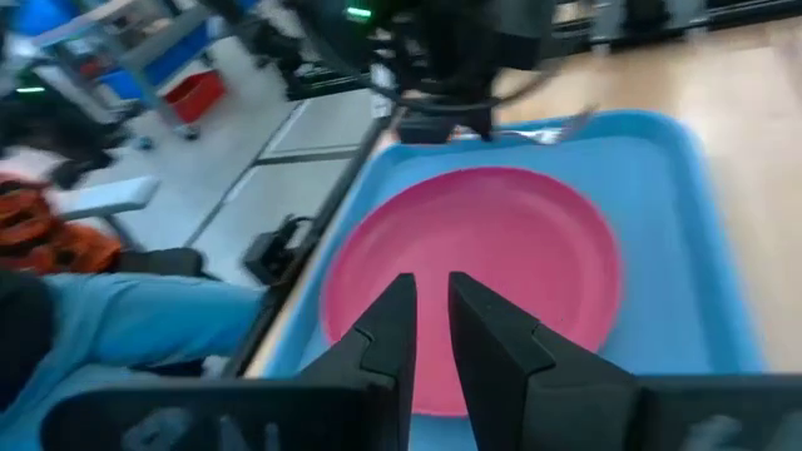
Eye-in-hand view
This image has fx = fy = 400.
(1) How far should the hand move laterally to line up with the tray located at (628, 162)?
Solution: right: 0.217 metres
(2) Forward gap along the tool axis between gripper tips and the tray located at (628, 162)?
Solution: about 0.304 metres
